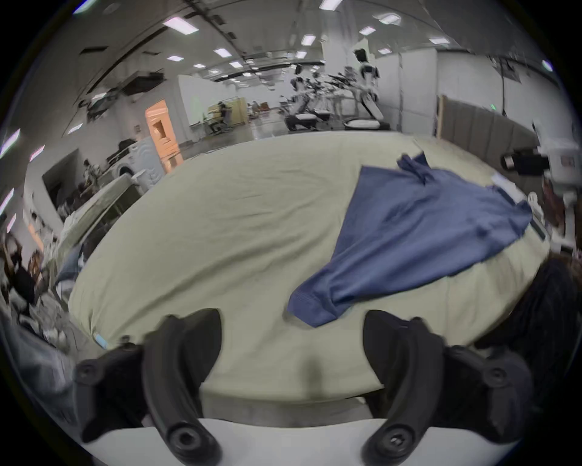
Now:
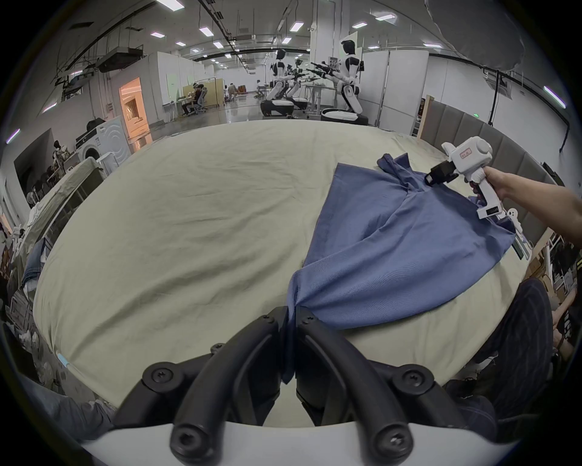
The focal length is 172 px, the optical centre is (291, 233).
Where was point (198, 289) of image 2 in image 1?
[254, 261]
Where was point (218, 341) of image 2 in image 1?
[271, 299]
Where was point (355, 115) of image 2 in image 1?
[376, 122]
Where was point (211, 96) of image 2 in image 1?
[236, 115]
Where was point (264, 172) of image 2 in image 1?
[300, 177]
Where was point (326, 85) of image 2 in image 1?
[346, 95]
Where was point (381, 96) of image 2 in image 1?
[399, 100]
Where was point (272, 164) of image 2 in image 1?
[306, 171]
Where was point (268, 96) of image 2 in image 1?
[291, 111]
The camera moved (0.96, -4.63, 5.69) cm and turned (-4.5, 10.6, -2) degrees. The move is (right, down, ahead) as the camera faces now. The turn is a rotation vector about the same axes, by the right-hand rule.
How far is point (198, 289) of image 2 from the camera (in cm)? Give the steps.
Match in image 1: (254, 261)
Lens distortion: too large to triangulate
Estimated depth ≈ 17.8 cm
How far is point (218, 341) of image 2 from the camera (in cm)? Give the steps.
Match in image 1: (271, 299)
Lens distortion: too large to triangulate
Estimated depth ≈ 14.1 cm
